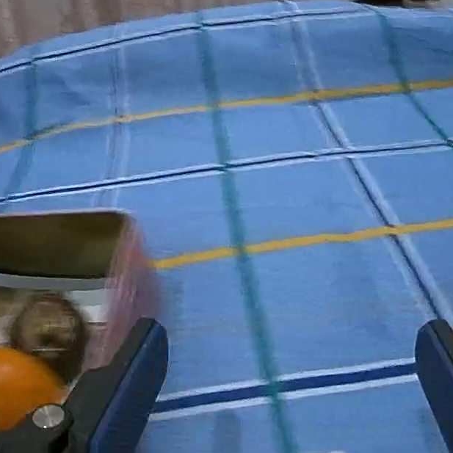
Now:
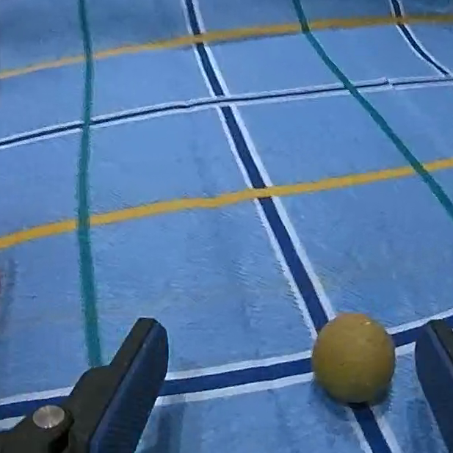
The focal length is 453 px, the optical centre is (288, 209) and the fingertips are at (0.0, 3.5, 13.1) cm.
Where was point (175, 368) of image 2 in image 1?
[331, 366]
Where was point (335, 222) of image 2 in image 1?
[450, 255]
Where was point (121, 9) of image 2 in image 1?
[242, 64]
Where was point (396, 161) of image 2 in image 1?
out of view
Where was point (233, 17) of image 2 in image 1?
[345, 77]
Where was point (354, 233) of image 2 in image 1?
out of view
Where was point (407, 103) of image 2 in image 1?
out of view
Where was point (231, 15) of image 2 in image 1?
[343, 75]
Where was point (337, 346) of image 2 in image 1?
out of view
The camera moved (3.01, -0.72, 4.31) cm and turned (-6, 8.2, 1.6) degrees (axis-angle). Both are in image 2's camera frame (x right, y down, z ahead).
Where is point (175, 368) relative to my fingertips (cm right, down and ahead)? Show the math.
In image 1: (331, 366)
Lens distortion: too large to triangulate
Depth by eye ≈ 13.6 cm
Right of the camera ≈ -3.6 cm
Down from the camera ≈ 5.1 cm
From the fingertips = (right, down, depth) − fingertips = (-3.6, 5.1, 13.6) − (0.0, 3.5, 13.1) = (-3.6, 1.6, 0.5) cm
If I closed now, would that point be between the fingertips? maybe
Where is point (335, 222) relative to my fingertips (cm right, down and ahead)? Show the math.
In image 1: (450, 255)
Lens distortion: too large to triangulate
Depth by eye ≈ 18.4 cm
Right of the camera = (x − centre x) × depth ÷ focal length = (335 − 288) × 18.4 ÷ 453 = 1.9 cm
Down from the camera = (y − centre y) × depth ÷ focal length = (222 − 209) × 18.4 ÷ 453 = 0.5 cm
From the fingertips = (right, down, depth) − fingertips = (1.9, 0.5, 18.4) − (0.0, 3.5, 13.1) = (1.9, -3.0, 5.3) cm
If I closed now, would that point be between the fingertips? no
